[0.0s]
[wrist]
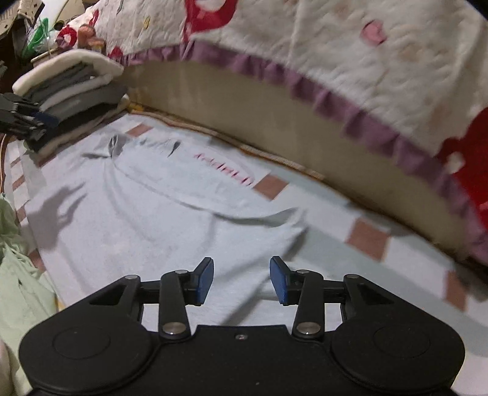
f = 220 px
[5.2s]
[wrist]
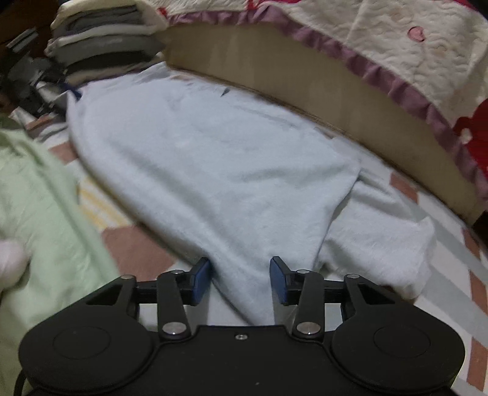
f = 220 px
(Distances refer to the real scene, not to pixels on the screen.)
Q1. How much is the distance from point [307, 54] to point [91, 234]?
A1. 20.5 inches

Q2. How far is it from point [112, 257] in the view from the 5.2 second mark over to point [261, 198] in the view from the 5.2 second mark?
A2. 5.4 inches

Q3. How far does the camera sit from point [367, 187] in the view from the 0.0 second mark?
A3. 13.9 inches

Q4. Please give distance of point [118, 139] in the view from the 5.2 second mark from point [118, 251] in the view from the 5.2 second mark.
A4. 6.3 inches

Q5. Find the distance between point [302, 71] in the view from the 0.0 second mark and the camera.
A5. 11.7 inches

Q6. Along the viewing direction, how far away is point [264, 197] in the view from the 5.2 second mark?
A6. 7.9 inches

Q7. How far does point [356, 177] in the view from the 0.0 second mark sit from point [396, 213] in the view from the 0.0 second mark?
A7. 3.9 inches

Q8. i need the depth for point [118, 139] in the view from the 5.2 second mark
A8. 9.9 inches

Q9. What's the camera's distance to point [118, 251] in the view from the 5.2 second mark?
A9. 6.7 inches

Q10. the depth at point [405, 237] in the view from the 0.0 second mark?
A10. 12.3 inches

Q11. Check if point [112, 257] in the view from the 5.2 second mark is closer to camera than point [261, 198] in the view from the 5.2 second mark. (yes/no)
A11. yes

